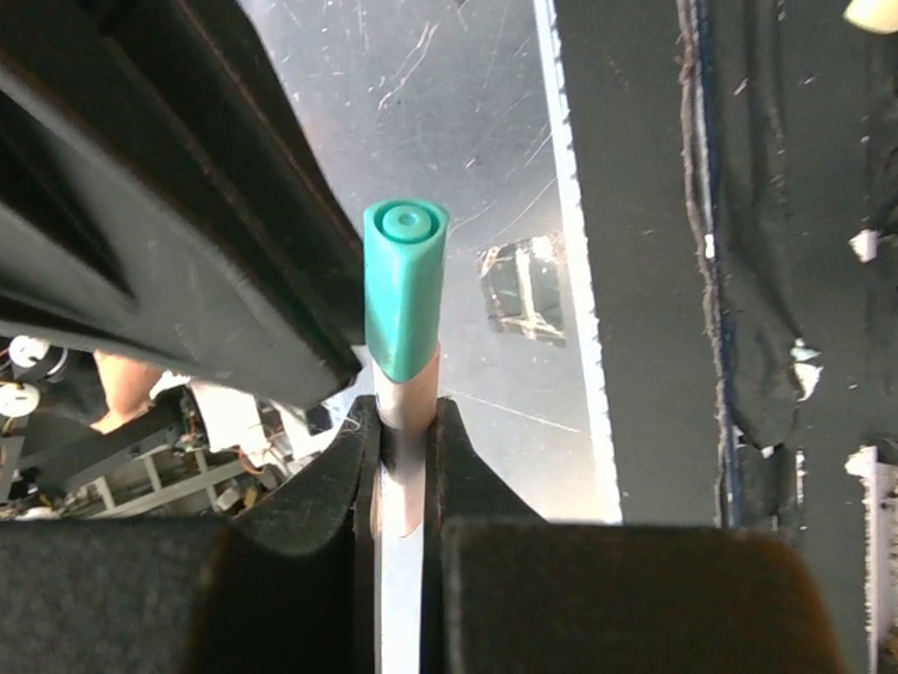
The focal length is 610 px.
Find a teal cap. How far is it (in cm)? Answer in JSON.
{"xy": [406, 223], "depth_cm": 8.4}
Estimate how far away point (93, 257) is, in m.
0.090
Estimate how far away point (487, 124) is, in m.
0.262
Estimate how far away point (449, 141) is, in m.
0.289
